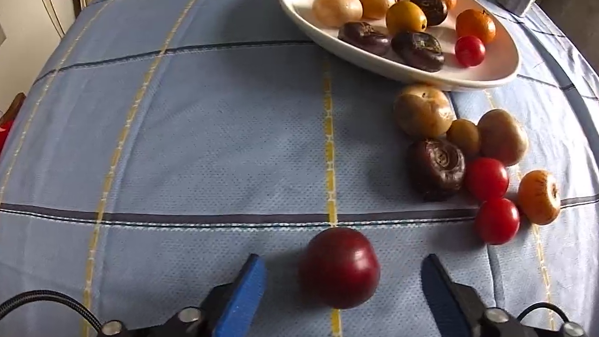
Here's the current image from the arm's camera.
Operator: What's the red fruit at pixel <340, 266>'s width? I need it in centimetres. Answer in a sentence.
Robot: The physical width of the red fruit at pixel <340, 266> comes out to 4 cm.
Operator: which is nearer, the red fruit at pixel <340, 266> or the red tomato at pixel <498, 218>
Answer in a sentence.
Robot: Of the red fruit at pixel <340, 266> and the red tomato at pixel <498, 218>, the one in front from the camera's view is the red fruit.
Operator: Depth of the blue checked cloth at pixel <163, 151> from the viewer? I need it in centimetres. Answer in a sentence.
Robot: The blue checked cloth at pixel <163, 151> sits 16 cm from the camera.
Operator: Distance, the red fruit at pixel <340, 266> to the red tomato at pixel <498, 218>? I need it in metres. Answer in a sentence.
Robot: Between the red fruit at pixel <340, 266> and the red tomato at pixel <498, 218>, the distance is 0.10 m.
